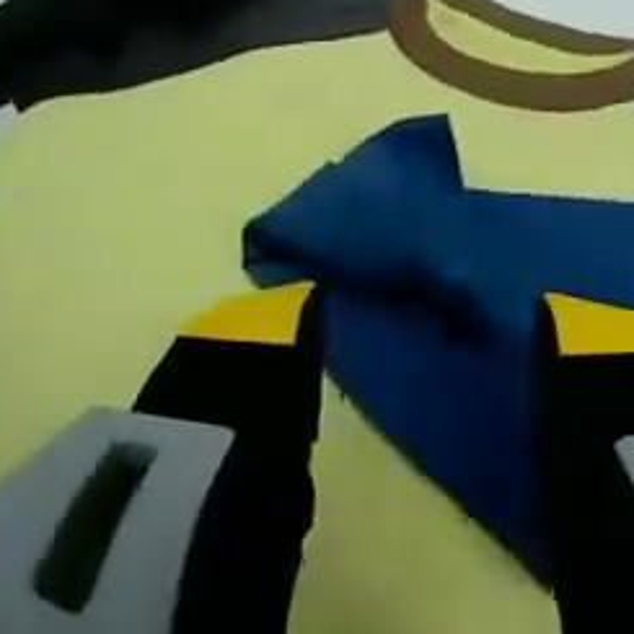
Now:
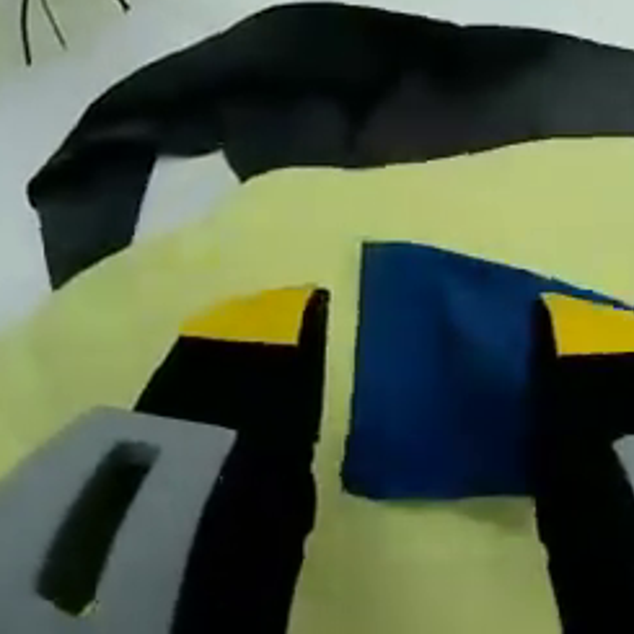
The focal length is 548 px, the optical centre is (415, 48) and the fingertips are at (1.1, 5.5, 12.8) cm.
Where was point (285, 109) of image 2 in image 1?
[59, 58]
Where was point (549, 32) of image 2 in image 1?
out of view
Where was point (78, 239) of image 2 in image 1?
out of view
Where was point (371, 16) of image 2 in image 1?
out of view
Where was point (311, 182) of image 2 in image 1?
[75, 106]
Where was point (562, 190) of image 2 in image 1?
[267, 90]
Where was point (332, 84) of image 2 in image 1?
[90, 33]
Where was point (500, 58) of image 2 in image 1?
out of view
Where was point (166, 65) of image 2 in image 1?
out of view
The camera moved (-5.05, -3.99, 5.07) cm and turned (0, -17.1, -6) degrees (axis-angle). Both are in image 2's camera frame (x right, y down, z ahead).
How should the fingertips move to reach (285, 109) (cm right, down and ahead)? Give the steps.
In image 1: (59, 58)
Lens distortion: too large to triangulate
Estimated depth ≈ 24.5 cm
Right of the camera = (x - centre x) · depth / focal length = (285 - 415) · 24.5 / 548 = -5.8 cm
Down from the camera = (y - centre y) · depth / focal length = (109 - 48) · 24.5 / 548 = 2.7 cm
Offset = (right, down, depth) - fingertips = (-5.8, 2.7, 24.5) - (1.1, 5.5, 12.8) = (-6.9, -2.8, 11.7) cm
Between the fingers? no
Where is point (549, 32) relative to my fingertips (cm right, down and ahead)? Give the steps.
In image 1: out of view, so can't triangulate
Estimated depth ≈ 25.7 cm
Right of the camera = (x - centre x) · depth / focal length = (549 - 415) · 25.7 / 548 = 6.3 cm
Down from the camera = (y - centre y) · depth / focal length = (32 - 48) · 25.7 / 548 = -0.8 cm
Offset = (right, down, depth) - fingertips = (6.3, -0.8, 25.7) - (1.1, 5.5, 12.8) = (5.2, -6.3, 12.9) cm
Between the fingers? no
